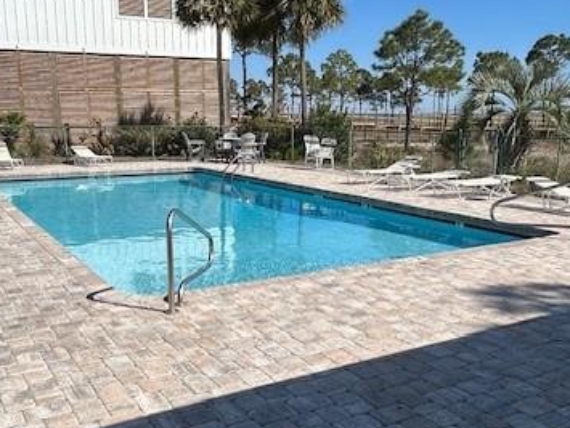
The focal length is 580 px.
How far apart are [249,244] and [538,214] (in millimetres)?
4727

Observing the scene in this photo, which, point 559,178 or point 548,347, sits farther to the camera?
point 559,178

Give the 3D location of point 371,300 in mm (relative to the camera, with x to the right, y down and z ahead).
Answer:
(755, 764, 5039)

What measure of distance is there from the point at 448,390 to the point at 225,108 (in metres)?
21.0

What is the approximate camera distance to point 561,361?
379 cm

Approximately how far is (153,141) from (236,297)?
613 inches

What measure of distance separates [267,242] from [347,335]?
555 centimetres

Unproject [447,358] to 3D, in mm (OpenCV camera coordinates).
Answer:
(1075, 964, 3808)

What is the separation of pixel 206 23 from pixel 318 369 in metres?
18.5

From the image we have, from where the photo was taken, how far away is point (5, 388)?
3240 millimetres

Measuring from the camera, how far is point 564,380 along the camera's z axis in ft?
11.5

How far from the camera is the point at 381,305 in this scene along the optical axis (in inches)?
193

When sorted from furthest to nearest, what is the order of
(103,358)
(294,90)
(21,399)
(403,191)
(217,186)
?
(294,90) > (217,186) > (403,191) > (103,358) > (21,399)

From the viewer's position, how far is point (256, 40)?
22560 millimetres

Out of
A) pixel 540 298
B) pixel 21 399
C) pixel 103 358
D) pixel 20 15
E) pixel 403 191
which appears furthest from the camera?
pixel 20 15

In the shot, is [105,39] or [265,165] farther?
[105,39]

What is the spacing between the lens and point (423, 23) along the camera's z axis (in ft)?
140

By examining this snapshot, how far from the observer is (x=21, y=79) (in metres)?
20.8

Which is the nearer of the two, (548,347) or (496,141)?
(548,347)

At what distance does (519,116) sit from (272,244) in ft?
22.5

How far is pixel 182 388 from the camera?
3.30 metres

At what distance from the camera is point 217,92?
24509 mm

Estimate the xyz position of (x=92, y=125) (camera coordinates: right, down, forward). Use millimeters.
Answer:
(-6978, -3148, 21125)
